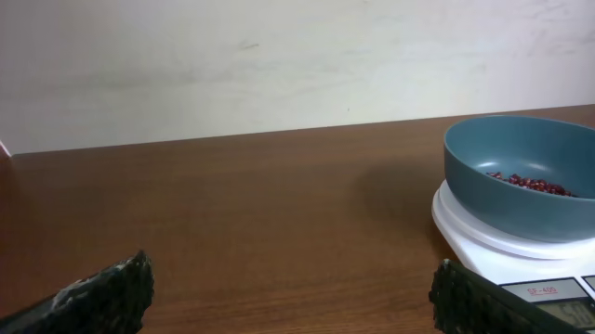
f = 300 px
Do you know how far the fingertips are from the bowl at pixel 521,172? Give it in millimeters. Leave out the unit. 375
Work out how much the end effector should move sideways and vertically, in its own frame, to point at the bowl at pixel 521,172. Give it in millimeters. right: 266, then down: 89
